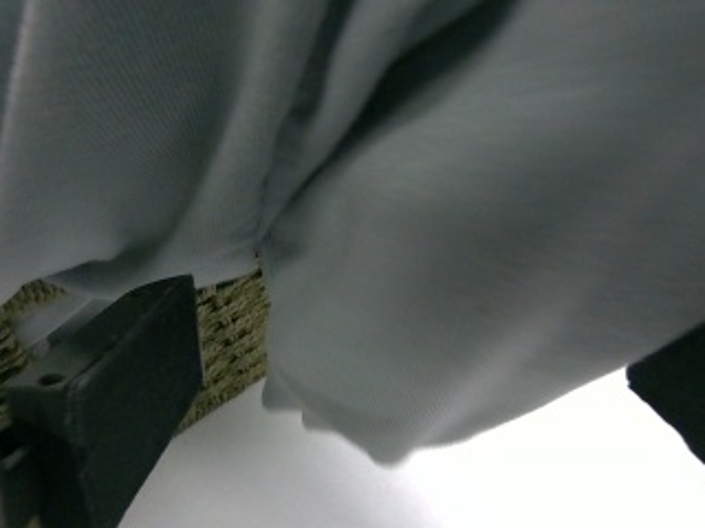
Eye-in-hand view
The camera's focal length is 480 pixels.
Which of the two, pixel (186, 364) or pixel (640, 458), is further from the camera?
pixel (640, 458)
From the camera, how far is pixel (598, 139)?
about 0.063 m
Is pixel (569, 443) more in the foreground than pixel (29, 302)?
no
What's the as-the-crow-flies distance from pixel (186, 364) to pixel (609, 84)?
about 0.081 m
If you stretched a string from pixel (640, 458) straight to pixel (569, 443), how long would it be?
about 0.030 m
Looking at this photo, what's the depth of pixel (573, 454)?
about 0.219 m
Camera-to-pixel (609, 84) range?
about 0.060 m
